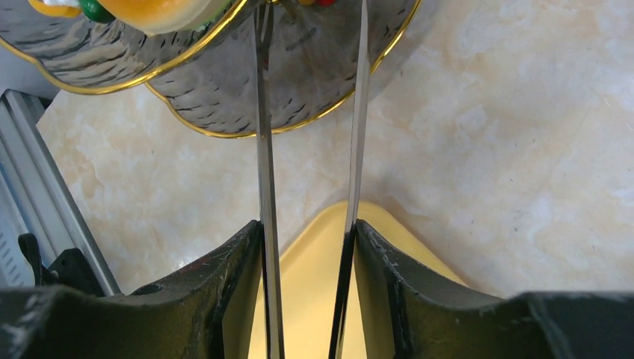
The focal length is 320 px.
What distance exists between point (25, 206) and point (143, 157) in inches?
6.94

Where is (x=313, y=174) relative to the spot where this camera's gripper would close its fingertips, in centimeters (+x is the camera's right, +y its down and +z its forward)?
(0.1, -2.6, 8.5)

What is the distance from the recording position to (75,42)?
0.496 feet

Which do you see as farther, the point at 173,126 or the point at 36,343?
the point at 173,126

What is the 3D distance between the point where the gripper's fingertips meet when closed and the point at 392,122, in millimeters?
104

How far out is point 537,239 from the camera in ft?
0.60

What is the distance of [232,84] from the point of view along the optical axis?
25.6 cm

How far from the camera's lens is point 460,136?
0.655ft

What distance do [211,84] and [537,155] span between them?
0.23 meters

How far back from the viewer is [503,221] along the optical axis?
0.19m

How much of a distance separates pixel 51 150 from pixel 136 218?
142mm

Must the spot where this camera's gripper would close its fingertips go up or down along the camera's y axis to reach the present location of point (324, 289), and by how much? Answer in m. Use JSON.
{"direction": "down", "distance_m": 0.054}

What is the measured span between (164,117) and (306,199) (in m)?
0.15

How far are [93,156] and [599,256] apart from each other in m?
0.41

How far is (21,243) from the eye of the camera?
28.3cm

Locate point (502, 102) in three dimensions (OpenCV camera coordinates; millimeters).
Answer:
(111, -48, 192)

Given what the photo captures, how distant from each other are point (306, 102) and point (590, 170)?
0.572ft

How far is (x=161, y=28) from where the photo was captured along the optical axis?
12.1 cm

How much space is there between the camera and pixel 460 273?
0.20m

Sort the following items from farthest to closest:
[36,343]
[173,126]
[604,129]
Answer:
[173,126] → [604,129] → [36,343]

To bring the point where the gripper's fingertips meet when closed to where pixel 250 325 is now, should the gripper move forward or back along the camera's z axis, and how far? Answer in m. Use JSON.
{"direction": "back", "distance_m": 0.033}

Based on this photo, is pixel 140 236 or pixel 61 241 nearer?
pixel 140 236

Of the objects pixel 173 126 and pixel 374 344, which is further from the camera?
pixel 173 126

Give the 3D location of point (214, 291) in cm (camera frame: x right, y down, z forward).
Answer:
(-2.4, 2.5, 7.5)

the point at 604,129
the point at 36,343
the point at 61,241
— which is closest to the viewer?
the point at 36,343

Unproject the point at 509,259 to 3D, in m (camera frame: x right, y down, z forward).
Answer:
(0.113, 0.045, 0.188)

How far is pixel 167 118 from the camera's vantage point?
284 millimetres
